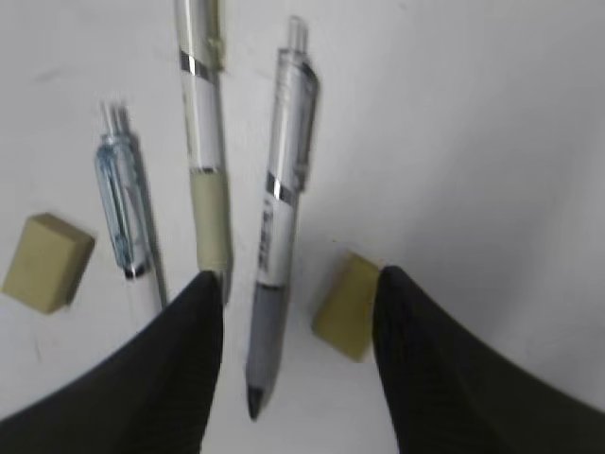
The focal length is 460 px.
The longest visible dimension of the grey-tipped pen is 14 cm.
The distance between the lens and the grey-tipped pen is 17 cm.
